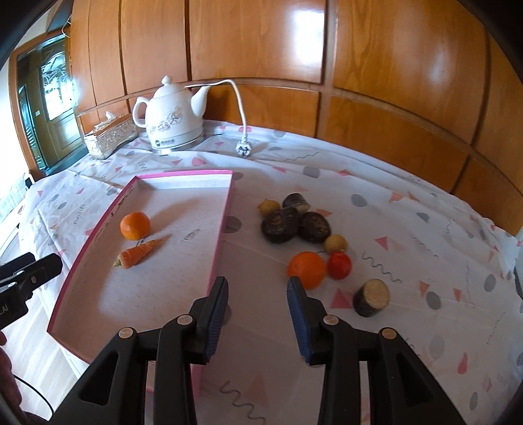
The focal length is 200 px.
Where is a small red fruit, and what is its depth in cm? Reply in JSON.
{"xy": [340, 265], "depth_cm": 20.4}
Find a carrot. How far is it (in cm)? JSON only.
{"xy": [139, 252], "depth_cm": 20.6}
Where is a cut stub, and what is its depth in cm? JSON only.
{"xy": [373, 297], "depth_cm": 16.8}
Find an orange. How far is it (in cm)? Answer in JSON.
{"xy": [135, 226], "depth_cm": 21.6}
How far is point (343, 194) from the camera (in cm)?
31.7
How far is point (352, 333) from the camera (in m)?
0.07
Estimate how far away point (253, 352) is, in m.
0.15
